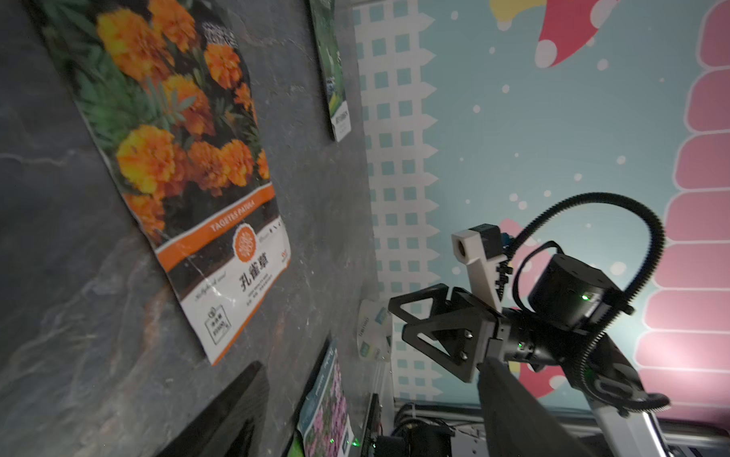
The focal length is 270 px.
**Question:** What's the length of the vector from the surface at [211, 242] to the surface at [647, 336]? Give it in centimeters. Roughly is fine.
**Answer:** 93 centimetres

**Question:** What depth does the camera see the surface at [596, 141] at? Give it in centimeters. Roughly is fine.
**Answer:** 54 centimetres

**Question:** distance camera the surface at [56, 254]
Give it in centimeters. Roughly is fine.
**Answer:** 9 centimetres

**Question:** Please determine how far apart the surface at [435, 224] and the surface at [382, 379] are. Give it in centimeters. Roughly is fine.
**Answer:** 38 centimetres

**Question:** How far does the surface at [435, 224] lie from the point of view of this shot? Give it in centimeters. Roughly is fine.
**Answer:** 66 centimetres

